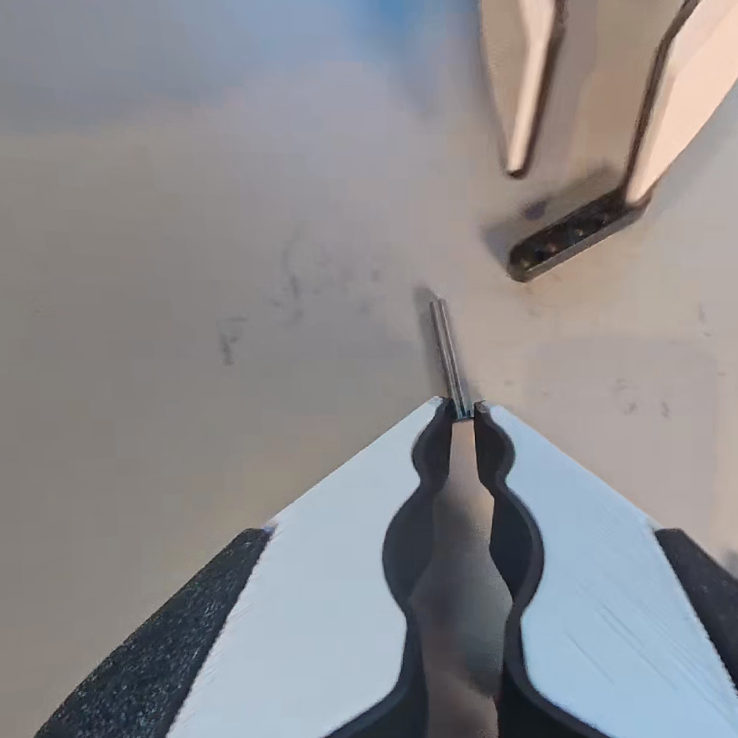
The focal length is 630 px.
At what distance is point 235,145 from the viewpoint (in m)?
0.182

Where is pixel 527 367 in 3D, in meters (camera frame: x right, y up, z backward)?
(0.041, -0.001, -0.155)

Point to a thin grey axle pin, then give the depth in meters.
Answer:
[446, 342], 0.158 meters

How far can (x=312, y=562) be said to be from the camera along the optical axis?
0.088 meters

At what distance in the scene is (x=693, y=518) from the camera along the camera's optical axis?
13.9cm

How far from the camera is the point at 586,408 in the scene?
15.0cm

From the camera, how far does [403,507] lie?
9.8cm

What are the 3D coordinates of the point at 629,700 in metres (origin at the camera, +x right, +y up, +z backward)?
(0.029, -0.037, -0.061)

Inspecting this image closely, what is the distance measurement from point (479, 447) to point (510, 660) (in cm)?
6.6

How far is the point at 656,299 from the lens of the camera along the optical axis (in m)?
0.154

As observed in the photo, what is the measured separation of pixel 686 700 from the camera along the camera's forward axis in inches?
2.36

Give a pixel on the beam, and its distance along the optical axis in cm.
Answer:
(565,237), 15.6 cm

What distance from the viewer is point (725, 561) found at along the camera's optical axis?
13.5 centimetres
